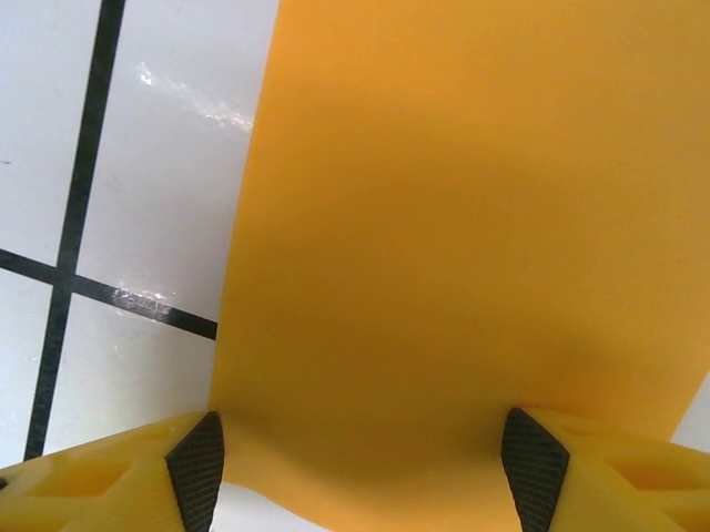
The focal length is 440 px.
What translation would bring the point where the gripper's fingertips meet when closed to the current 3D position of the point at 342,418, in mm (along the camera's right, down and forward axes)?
(-5, -3, 0)

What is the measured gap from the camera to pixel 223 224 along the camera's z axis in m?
0.083

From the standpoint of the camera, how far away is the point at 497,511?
3.86 inches

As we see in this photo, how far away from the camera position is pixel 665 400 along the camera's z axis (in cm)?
8.9

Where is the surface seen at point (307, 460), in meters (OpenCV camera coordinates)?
(-0.010, 0.042, 0.096)

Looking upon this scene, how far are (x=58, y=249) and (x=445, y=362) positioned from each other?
0.262 feet

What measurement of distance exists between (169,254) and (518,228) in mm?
67

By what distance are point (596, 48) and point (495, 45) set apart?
1.7 cm

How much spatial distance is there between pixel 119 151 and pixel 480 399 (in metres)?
0.085

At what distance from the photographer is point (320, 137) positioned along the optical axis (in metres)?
0.078

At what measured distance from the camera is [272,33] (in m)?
0.074

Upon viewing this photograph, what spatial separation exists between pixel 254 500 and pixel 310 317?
4.7 cm

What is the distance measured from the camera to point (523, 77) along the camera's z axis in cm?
7.4

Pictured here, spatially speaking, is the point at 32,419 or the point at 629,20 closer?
the point at 629,20

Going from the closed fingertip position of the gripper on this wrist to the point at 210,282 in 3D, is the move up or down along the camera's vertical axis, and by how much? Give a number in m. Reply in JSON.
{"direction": "up", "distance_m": 0.032}

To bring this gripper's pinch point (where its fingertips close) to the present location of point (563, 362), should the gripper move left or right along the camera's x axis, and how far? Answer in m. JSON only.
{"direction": "right", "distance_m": 0.040}

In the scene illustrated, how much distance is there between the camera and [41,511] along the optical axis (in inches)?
2.28

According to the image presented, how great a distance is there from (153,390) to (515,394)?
7.6 cm

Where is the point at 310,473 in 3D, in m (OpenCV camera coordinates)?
(-0.010, 0.045, 0.097)

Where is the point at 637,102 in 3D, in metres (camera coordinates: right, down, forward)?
(0.048, -0.029, 0.074)

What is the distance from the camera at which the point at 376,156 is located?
7.8cm

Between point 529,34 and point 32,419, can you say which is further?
point 32,419

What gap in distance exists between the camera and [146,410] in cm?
9.4

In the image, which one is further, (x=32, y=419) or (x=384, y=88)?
(x=32, y=419)

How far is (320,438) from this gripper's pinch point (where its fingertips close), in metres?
0.010
